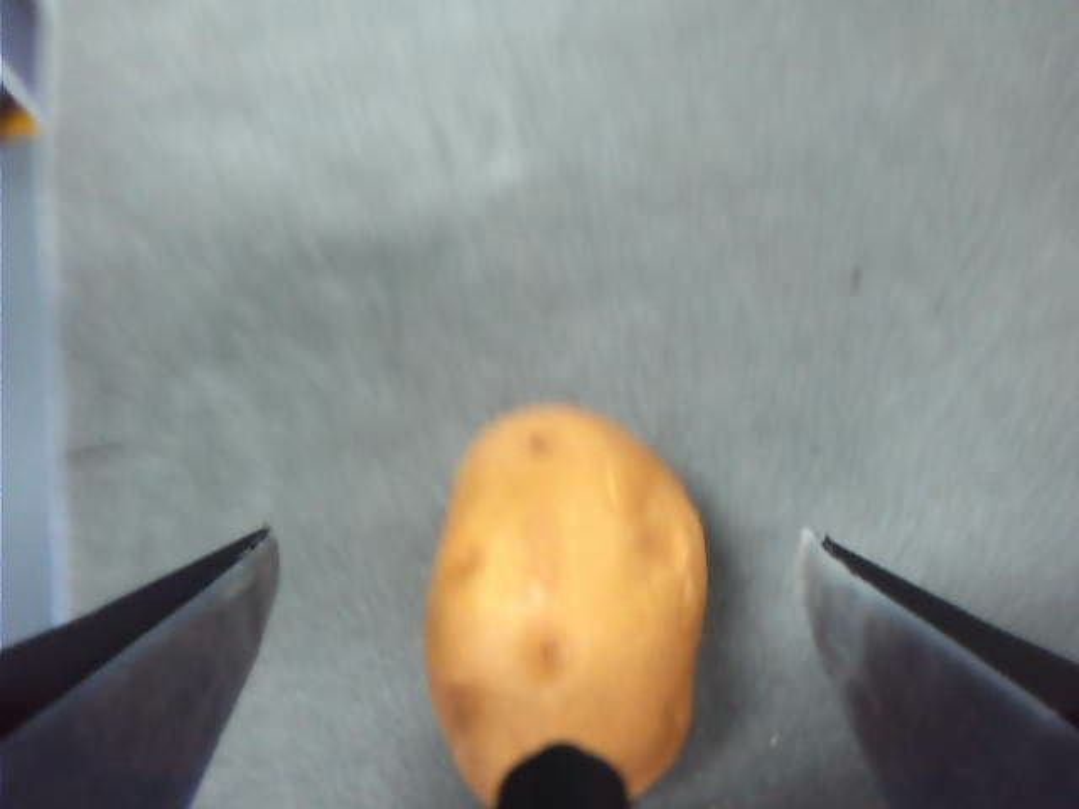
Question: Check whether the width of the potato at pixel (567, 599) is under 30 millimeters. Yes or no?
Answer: No

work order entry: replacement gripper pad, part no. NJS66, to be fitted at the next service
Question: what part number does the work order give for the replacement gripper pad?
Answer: the part number for the gripper pad is NJS66.

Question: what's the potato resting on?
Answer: it's lying on a plain grey surface.

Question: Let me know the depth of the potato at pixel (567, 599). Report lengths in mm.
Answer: Around 151 millimeters

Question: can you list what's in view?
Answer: there's a potato on a grey surface, two pointed gripper jaws, a black rounded tip at the bottom, and a bluish edge with a bit of yellow-orange at the left.

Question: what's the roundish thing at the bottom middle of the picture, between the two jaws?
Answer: a yellowish-brown potato

